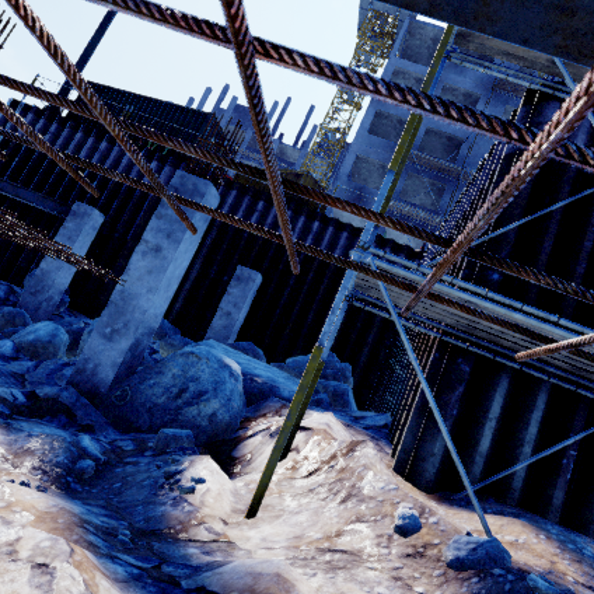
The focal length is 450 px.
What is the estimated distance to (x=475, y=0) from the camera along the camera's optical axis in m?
2.04

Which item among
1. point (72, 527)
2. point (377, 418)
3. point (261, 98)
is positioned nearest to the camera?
point (261, 98)

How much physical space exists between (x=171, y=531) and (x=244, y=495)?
110 cm

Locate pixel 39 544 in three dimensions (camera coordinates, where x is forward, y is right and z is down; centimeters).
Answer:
(207, -116, 112)

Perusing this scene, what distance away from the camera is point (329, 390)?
914 cm

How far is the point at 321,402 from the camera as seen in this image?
8.48 metres

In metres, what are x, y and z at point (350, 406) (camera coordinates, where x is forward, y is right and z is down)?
(8.91, 1.10, 2.21)

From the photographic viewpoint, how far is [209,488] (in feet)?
13.8

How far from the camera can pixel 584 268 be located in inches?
230

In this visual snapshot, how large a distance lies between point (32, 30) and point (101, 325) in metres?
6.39

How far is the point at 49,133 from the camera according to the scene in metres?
16.3

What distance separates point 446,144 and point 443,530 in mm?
35768

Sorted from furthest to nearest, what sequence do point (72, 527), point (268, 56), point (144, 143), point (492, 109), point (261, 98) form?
1. point (492, 109)
2. point (144, 143)
3. point (72, 527)
4. point (261, 98)
5. point (268, 56)

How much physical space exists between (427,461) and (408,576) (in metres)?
2.55

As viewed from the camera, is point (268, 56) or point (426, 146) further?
point (426, 146)

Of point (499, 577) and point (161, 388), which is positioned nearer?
point (499, 577)

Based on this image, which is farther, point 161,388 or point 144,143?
point 144,143

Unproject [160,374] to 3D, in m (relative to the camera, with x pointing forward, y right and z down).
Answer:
(6.61, -1.97, 1.13)

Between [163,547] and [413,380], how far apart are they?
4.70 m

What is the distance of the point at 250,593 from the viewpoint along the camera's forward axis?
229 cm

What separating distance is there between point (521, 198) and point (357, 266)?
18.3ft

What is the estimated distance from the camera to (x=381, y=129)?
1434 inches

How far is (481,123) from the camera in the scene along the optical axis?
26.0 inches
